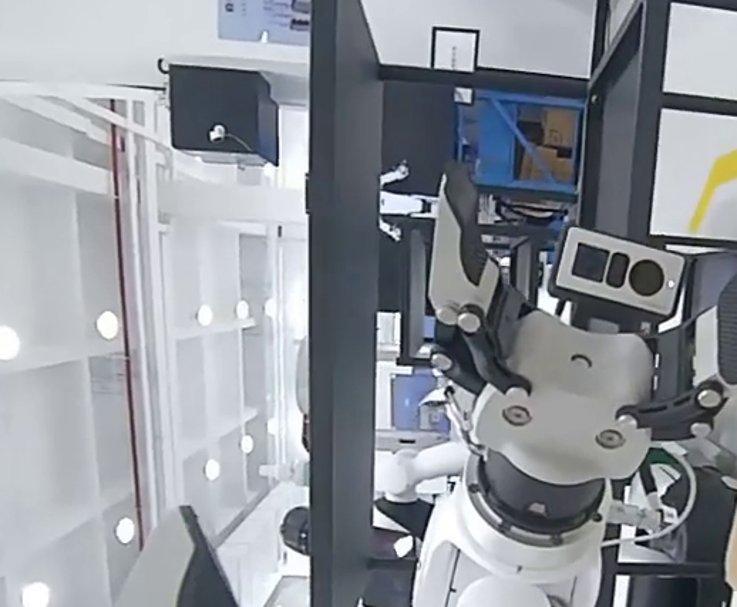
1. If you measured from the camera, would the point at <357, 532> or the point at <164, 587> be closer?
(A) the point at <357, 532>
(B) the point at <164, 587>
(B)
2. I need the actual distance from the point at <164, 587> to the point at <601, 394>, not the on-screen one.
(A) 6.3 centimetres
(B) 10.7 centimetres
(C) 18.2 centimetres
(C)
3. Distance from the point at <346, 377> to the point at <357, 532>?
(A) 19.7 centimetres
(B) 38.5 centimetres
(A)
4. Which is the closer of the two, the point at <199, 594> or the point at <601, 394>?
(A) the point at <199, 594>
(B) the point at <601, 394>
(A)
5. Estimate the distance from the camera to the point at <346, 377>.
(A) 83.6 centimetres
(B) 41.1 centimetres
(A)
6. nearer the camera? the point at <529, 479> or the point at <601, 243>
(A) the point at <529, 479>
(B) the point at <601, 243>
(A)
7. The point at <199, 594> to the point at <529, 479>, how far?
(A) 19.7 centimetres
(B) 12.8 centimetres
(A)
